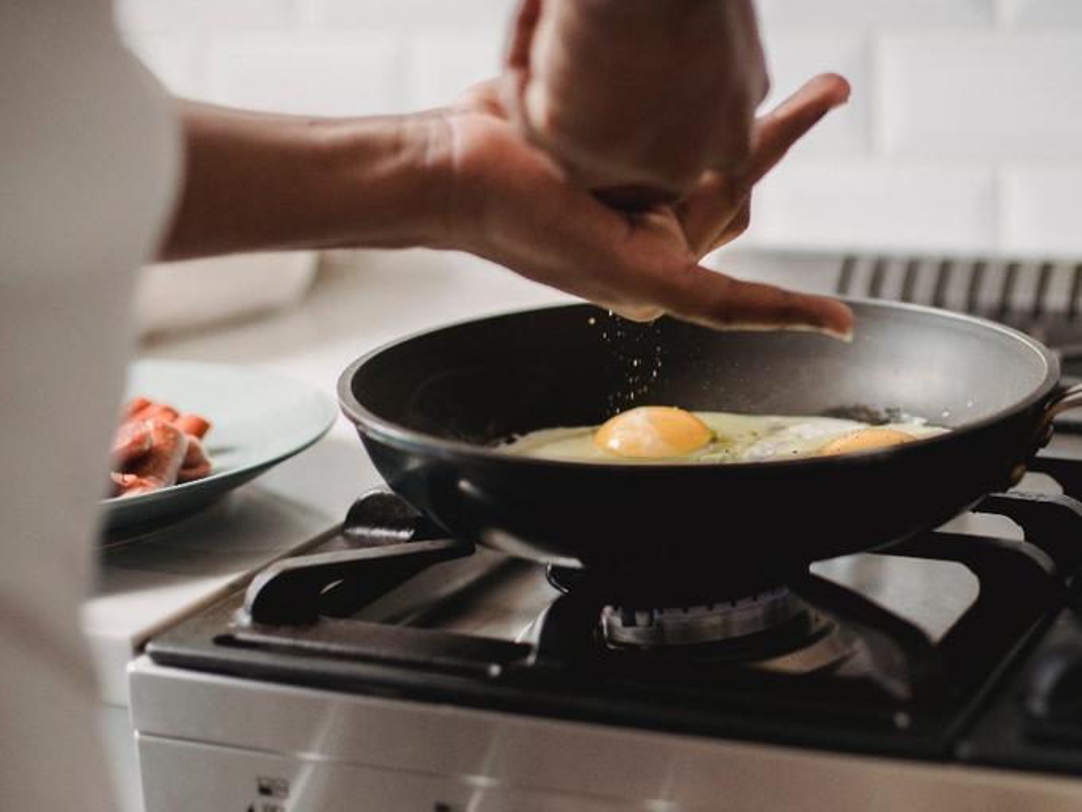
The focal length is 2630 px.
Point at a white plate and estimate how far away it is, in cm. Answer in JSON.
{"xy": [231, 438], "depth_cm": 117.9}
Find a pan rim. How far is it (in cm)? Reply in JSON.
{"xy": [718, 468], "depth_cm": 88.1}
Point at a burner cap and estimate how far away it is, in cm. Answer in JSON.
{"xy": [700, 620], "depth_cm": 95.8}
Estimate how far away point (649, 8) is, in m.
0.837
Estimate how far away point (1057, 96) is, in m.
1.342
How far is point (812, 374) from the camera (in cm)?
113.9
